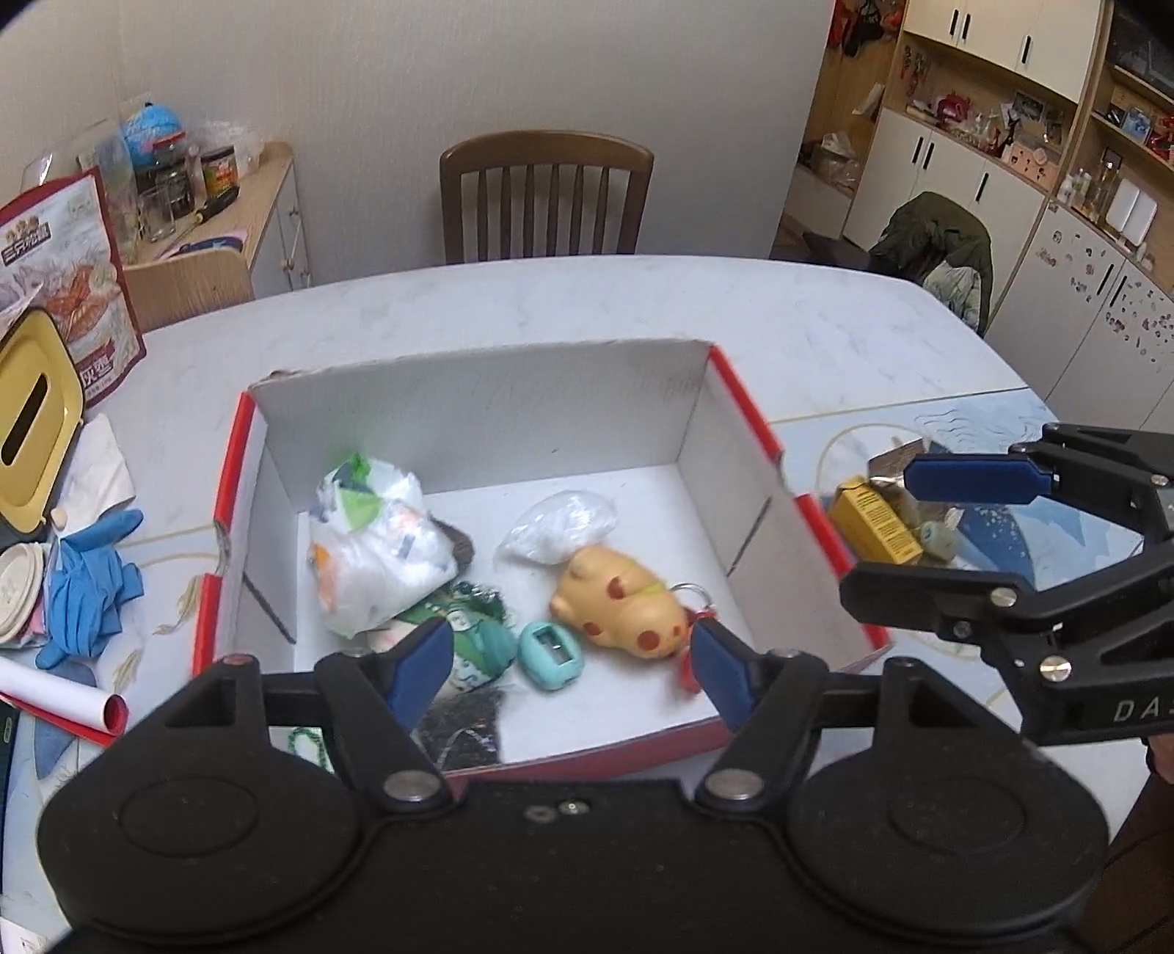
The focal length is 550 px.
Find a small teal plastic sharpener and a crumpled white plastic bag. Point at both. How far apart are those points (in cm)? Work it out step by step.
Small teal plastic sharpener: at (549, 654), depth ≈ 27.0 cm
Crumpled white plastic bag: at (374, 542), depth ≈ 24.1 cm
Offset across the image ≈ 9.9 cm
Depth offset = 27.0 - 24.1 = 2.9 cm
Distance = √(offset across the image² + depth offset²) = √(9.9² + 2.9²) = 10.3 cm
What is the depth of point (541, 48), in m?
0.822
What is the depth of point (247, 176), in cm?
71.7
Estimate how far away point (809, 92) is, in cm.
102.6
